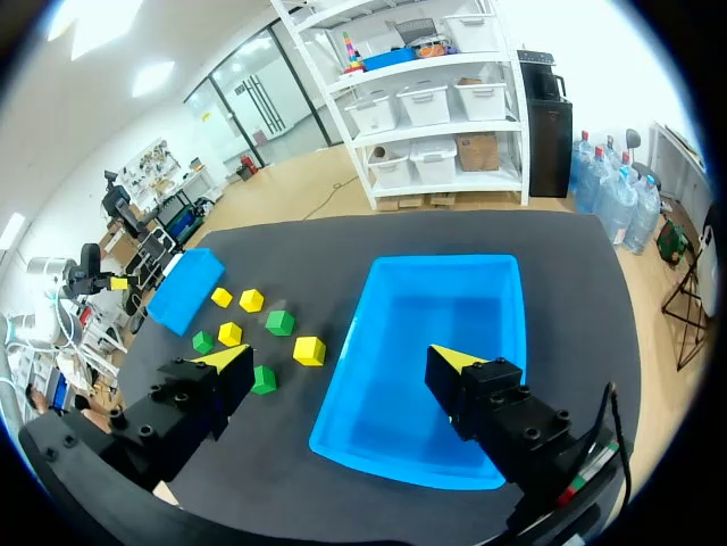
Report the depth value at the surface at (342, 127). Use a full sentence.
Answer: The surface at (342, 127) sits 1.37 meters from the camera.
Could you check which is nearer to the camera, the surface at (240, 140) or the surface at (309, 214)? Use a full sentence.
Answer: In the depth comparison of the surface at (240, 140) and the surface at (309, 214), the closer one is the surface at (309, 214).
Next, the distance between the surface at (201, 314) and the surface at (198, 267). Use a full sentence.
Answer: The distance separating the surface at (201, 314) and the surface at (198, 267) is roughly 0.11 meters.
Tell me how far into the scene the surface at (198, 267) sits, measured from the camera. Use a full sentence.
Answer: The depth of the surface at (198, 267) is 0.50 meters.
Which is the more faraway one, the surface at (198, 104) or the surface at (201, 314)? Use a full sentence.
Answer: Of the two, the surface at (198, 104) and the surface at (201, 314), the farther is the surface at (198, 104).
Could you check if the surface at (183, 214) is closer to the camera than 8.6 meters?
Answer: Yep
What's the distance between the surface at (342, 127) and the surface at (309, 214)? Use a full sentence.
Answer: The vector from the surface at (342, 127) to the surface at (309, 214) has a length of 0.95 meters.
